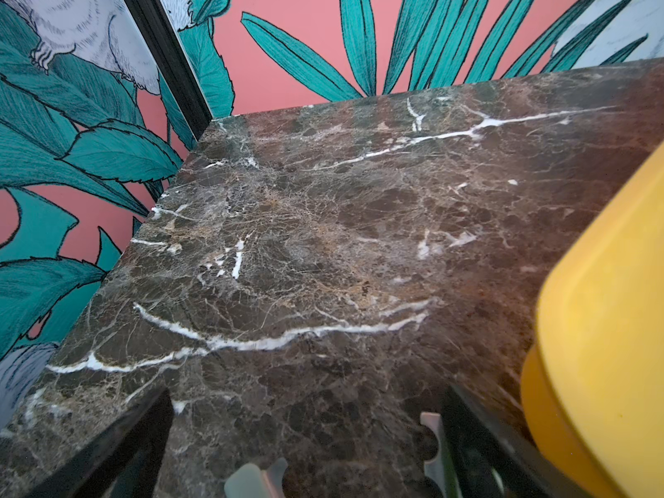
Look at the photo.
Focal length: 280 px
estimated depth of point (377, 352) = 174 millimetres
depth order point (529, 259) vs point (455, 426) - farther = point (529, 259)
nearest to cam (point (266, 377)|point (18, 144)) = point (266, 377)
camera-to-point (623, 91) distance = 289 millimetres
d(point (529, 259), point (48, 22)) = 452 millimetres
